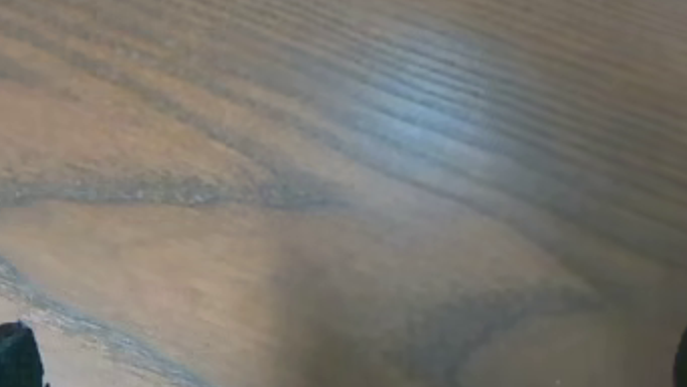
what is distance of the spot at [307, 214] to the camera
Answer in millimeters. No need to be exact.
193
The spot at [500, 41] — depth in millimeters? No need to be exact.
222
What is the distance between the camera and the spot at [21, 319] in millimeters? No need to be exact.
177
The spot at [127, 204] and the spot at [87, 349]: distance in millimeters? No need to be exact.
41
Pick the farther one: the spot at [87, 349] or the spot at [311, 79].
spot at [311, 79]
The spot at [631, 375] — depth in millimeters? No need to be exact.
184
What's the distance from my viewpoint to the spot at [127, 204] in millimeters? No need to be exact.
190
